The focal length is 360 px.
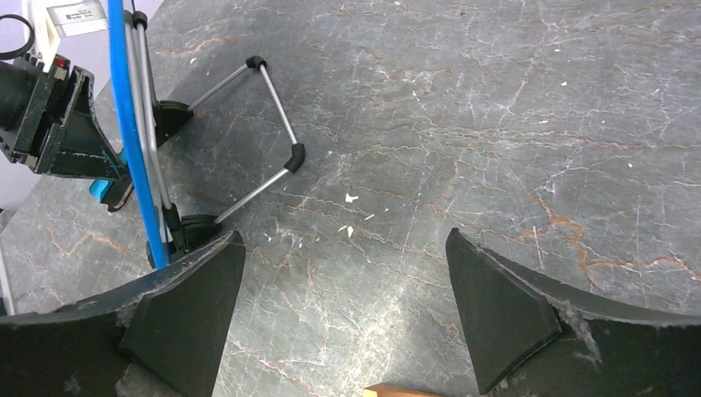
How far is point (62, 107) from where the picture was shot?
11.91 inches

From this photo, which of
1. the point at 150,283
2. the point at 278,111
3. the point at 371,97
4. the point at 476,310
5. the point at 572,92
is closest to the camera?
the point at 150,283

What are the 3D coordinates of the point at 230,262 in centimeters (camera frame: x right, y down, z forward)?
(-4.3, 2.3, 13.1)

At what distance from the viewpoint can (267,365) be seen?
9.75 inches

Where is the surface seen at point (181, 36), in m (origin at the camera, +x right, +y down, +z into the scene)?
(-0.224, -0.219, 0.476)

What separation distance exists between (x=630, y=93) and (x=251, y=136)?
0.285m

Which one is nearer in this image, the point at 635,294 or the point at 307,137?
the point at 635,294

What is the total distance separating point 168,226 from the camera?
0.876 feet

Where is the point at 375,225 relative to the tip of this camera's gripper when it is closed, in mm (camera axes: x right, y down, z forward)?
(20, 1, 95)

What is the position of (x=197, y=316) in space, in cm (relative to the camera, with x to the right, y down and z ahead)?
(-4.3, 3.4, 10.2)

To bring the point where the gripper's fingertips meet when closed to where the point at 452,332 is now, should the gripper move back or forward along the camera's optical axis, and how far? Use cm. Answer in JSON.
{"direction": "forward", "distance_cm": 5.0}

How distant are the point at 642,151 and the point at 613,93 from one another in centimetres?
3.8

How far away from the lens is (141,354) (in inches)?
2.93

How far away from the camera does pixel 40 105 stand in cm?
28.9

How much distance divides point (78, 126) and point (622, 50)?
0.422 meters

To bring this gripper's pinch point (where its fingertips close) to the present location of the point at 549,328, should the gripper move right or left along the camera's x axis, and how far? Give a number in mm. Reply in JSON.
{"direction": "right", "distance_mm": 43}

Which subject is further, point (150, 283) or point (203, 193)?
point (203, 193)

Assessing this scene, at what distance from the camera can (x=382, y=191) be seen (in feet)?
0.823

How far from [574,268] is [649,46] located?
134 mm

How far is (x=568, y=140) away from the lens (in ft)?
0.670

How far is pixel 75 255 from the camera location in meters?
0.417

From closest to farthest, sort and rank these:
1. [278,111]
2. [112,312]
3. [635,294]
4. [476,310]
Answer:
[112,312], [476,310], [635,294], [278,111]

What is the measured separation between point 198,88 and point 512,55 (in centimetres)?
33.4

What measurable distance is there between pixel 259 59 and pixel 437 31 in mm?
181

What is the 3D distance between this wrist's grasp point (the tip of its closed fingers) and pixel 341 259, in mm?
102

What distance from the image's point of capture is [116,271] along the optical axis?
0.369 meters
